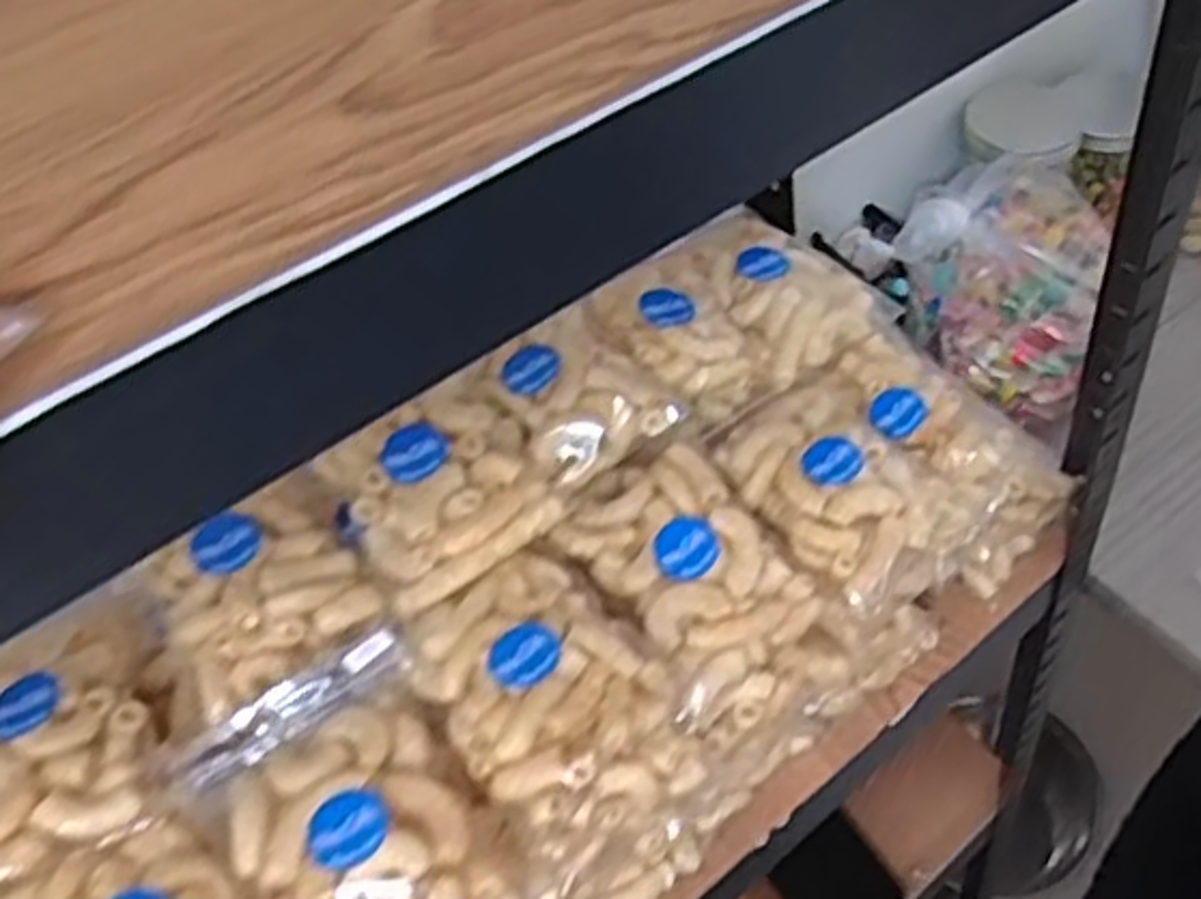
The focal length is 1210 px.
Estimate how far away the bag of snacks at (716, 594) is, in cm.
57.3
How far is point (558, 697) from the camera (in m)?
0.491
